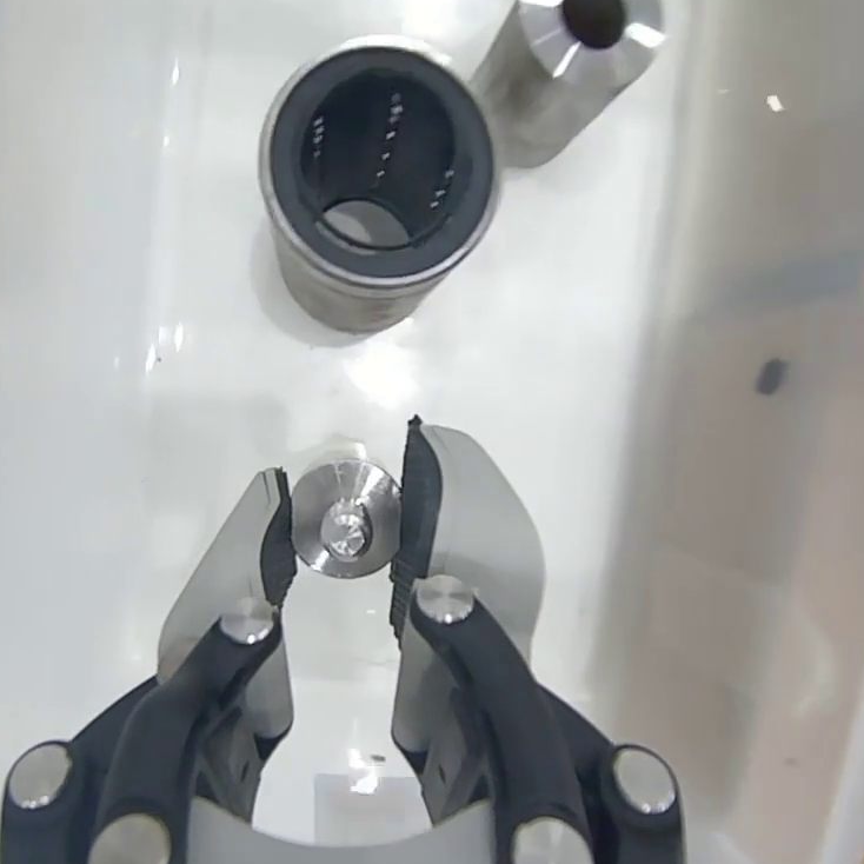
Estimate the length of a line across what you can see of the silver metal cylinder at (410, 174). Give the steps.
Actual size: about 4.8 cm
Opposite edges: (266, 209), (493, 155)
Apparent size = sqrt((493 - 266)^2 + (209 - 155)^2) = 233 px
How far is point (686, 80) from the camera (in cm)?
18.1
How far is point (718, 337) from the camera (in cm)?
16.4
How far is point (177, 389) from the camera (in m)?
0.183
